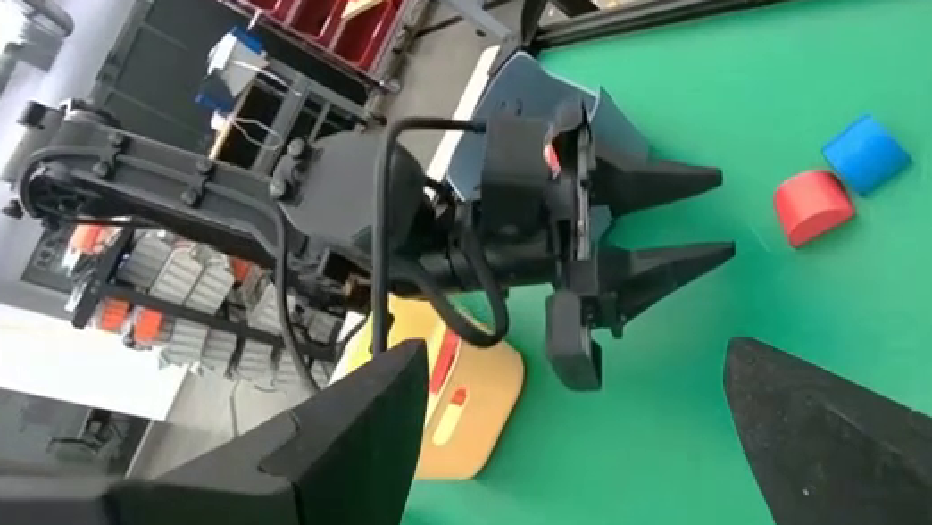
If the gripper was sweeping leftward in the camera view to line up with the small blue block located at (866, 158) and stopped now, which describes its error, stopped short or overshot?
Overshot
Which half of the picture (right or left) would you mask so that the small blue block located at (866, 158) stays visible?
Left
